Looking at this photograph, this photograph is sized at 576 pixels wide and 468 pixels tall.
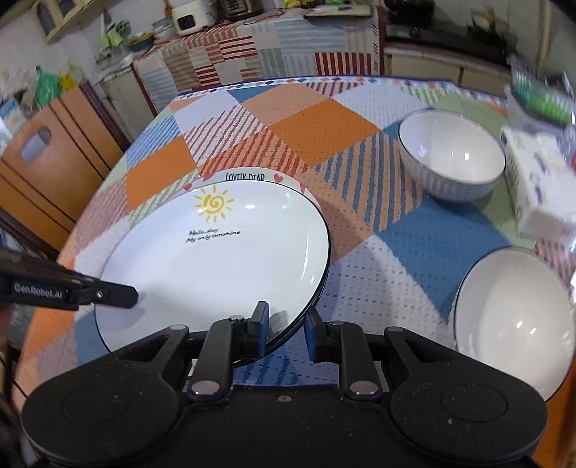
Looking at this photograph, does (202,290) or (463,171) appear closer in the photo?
(202,290)

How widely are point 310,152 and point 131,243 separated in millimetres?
236

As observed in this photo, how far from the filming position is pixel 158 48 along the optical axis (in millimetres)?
1092

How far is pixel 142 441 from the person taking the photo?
37 millimetres

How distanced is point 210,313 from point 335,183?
0.624 ft

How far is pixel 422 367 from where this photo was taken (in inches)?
2.41

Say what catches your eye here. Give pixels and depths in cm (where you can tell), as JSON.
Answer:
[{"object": "wooden chair", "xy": [46, 172]}, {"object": "yellow sun", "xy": [214, 204], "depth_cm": 23.9}, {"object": "tissue pack", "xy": [540, 187]}]

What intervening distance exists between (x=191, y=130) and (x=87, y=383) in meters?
0.469

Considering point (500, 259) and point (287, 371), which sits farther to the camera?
point (287, 371)

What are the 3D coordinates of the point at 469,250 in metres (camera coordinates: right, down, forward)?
(0.178, 0.000, 0.213)

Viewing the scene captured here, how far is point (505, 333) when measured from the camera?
0.491 feet

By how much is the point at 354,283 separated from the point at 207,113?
0.422 meters

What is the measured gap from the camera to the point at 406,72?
897 mm

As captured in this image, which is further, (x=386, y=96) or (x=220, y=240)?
(x=386, y=96)

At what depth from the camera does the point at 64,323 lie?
0.885 ft

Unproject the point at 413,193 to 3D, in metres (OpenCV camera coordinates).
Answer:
(0.139, -0.061, 0.260)

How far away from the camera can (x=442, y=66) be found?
0.796 meters

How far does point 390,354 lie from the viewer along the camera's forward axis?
3.11 inches
